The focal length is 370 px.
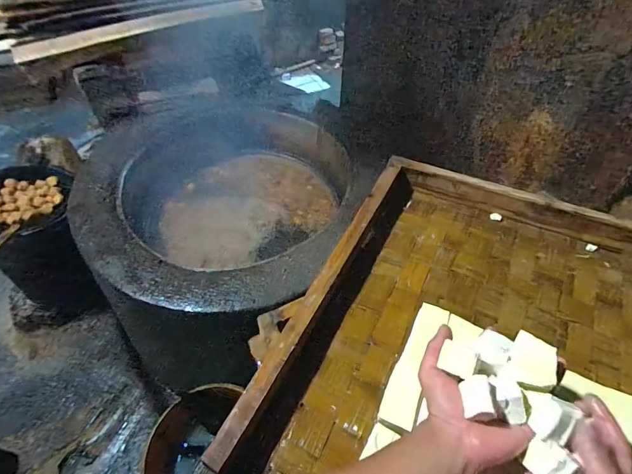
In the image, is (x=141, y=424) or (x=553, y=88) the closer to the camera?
(x=553, y=88)

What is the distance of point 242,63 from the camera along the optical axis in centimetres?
158.7

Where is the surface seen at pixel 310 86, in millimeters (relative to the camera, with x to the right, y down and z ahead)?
(-39, -1072, 2596)

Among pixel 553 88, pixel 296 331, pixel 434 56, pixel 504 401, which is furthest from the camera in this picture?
pixel 434 56

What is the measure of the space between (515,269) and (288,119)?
1213mm

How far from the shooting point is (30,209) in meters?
1.398

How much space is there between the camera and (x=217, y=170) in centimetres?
156.2

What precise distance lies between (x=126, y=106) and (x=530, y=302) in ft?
5.156

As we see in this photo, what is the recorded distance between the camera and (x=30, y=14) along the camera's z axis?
160.1 centimetres

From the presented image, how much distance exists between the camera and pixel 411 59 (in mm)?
1334

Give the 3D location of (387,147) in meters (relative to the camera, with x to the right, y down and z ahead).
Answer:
(0.284, -0.356, 1.466)

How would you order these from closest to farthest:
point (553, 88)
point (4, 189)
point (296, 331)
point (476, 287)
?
point (296, 331) < point (476, 287) < point (553, 88) < point (4, 189)

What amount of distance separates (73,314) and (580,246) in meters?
1.909

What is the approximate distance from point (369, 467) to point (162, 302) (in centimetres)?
73.9

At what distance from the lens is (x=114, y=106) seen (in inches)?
56.86

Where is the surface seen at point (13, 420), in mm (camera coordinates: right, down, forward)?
(-1312, 793, 1539)

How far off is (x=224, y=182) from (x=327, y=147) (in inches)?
18.22

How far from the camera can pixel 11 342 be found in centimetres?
170.2

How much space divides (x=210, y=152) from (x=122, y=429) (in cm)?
114.4

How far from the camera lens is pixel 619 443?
1.099 ft

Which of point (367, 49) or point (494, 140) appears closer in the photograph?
point (494, 140)

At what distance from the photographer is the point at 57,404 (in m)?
1.493
